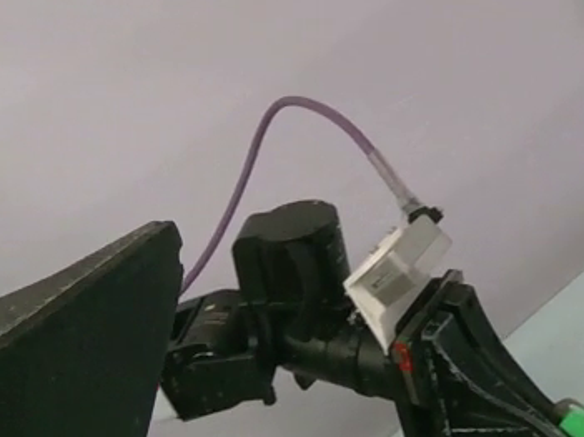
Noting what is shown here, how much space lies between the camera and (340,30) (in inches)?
34.34

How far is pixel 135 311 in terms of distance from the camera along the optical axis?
0.128 metres

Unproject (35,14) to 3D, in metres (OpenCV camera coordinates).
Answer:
(-0.272, -0.221, 0.792)

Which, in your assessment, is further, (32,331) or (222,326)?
(222,326)

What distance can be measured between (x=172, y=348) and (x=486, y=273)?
612 mm

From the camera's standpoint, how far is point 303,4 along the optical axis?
855 mm

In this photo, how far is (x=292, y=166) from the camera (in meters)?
0.896

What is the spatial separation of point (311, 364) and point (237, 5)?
1.652 ft

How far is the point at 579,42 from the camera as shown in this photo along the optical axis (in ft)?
3.141

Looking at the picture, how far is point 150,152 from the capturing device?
2.792ft

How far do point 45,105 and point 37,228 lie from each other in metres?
0.137

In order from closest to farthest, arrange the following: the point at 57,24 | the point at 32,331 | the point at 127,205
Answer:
1. the point at 32,331
2. the point at 57,24
3. the point at 127,205

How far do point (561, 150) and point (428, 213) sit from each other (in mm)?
668

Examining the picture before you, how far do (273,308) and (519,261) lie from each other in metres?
0.625

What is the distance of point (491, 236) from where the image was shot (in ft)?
3.232

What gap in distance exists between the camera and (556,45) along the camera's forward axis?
0.950 metres

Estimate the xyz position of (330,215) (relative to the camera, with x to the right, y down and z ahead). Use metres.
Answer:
(0.026, -0.003, 0.460)

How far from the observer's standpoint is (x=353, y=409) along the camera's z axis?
985 millimetres

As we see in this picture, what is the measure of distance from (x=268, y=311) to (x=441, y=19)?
1.864 feet

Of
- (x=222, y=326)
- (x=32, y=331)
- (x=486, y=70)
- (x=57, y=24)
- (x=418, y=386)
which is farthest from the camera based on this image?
(x=486, y=70)

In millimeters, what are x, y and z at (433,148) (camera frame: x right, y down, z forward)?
(189, -93, 937)

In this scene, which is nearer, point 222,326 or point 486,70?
point 222,326

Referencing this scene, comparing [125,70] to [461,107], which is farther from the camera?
[461,107]
